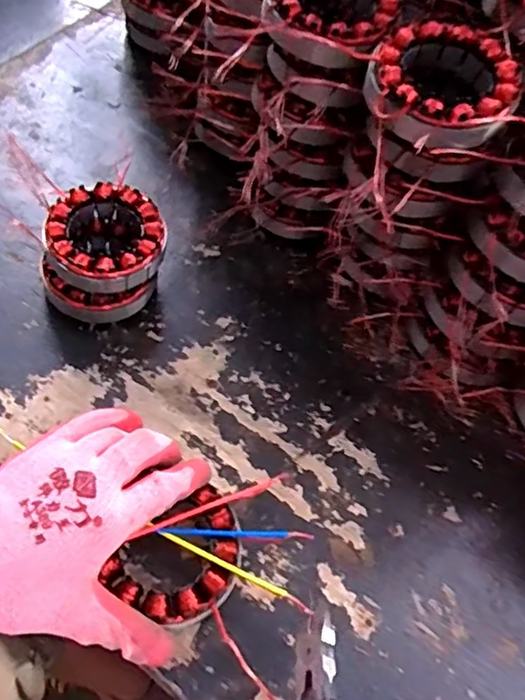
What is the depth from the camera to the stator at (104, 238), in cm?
43.7
